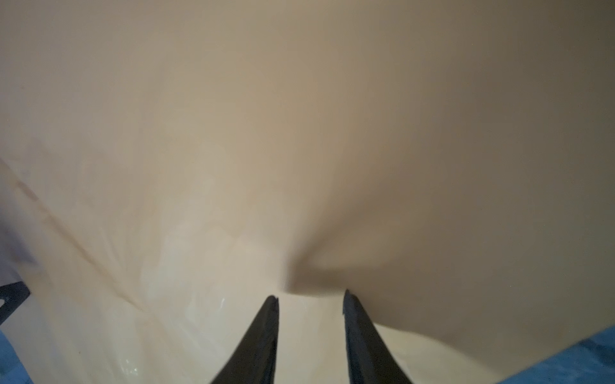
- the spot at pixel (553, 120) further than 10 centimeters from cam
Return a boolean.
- False
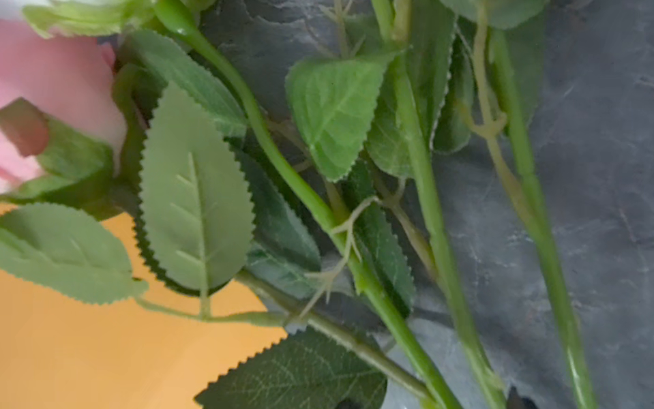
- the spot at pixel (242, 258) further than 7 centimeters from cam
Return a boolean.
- True
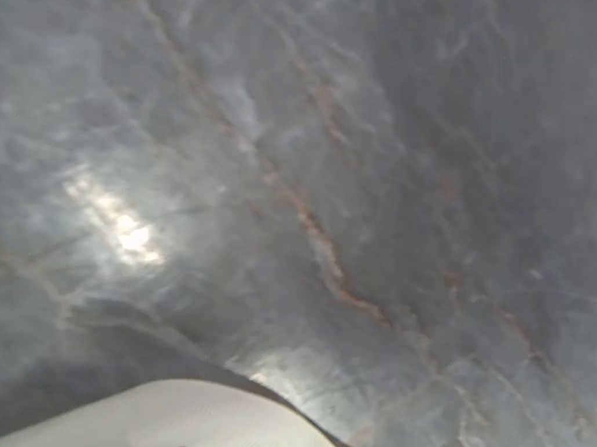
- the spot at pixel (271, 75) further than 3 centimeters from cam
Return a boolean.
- True
